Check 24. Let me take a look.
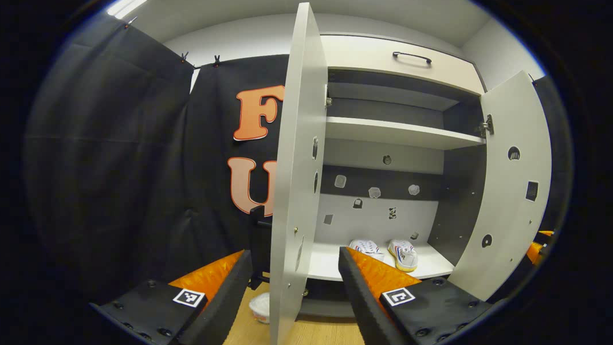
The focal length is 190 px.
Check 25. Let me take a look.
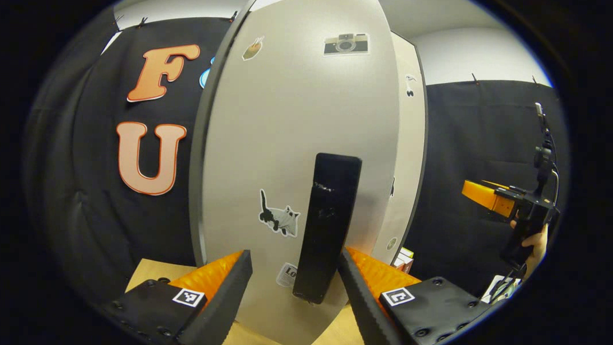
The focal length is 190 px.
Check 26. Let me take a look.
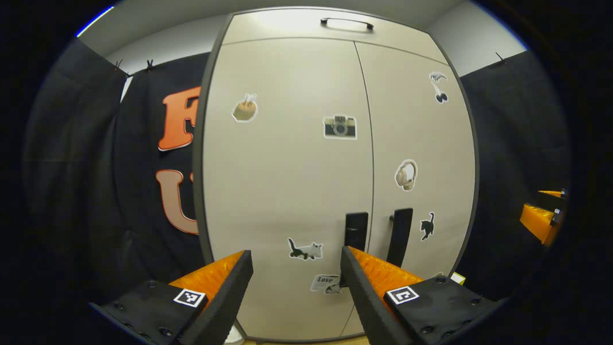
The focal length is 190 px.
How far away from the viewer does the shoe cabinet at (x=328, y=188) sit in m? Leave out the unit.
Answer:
0.259
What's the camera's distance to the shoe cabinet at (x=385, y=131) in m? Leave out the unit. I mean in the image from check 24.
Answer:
0.448
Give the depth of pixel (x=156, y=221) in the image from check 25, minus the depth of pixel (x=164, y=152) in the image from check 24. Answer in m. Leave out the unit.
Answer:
-0.115
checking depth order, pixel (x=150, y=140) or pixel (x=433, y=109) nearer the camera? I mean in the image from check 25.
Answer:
pixel (x=150, y=140)
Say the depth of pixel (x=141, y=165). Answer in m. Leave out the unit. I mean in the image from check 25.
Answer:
0.470
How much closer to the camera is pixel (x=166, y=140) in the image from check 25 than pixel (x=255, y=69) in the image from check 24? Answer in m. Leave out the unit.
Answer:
0.289
